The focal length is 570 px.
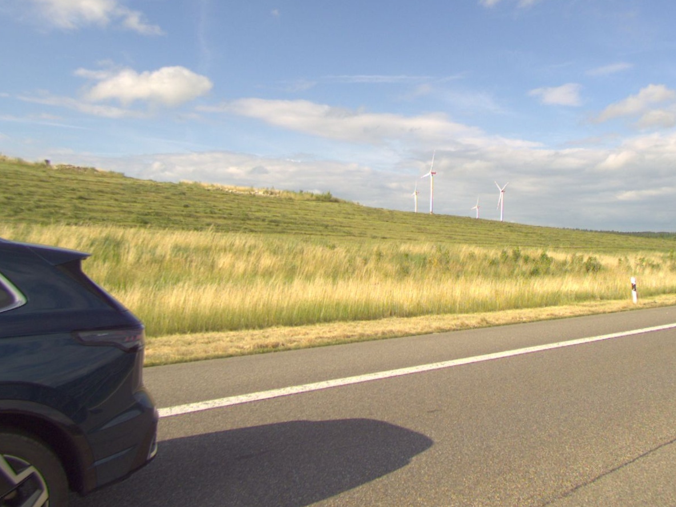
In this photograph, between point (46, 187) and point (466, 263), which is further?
point (46, 187)

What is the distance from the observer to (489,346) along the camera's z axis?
32.5 feet

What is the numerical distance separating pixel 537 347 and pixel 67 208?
125ft

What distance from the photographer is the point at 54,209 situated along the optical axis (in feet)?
126

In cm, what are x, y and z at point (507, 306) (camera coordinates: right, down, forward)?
(581, 175, 1904)

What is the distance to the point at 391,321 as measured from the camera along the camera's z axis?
14536 millimetres

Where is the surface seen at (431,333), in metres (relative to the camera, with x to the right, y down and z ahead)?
(2.01, 1.64, 11.97)

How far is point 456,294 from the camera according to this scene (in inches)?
732

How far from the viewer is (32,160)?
70532 mm

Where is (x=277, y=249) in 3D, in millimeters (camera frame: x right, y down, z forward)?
(-3464, -211, 33231)

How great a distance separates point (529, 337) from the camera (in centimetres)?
1116

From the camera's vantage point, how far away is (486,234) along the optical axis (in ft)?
229

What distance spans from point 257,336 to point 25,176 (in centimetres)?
5448

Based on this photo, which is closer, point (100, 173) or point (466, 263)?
point (466, 263)

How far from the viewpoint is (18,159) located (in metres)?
73.0

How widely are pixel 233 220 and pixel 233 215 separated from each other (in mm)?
2354

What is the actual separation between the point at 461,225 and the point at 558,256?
2678 cm

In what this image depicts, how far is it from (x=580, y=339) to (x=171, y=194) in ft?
178

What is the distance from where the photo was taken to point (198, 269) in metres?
26.0

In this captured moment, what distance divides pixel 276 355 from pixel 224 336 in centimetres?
273

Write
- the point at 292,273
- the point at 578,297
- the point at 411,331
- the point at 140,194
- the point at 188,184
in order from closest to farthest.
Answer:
1. the point at 411,331
2. the point at 578,297
3. the point at 292,273
4. the point at 140,194
5. the point at 188,184

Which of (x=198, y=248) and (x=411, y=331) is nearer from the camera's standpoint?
(x=411, y=331)

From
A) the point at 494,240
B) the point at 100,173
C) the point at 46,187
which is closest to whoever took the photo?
the point at 46,187
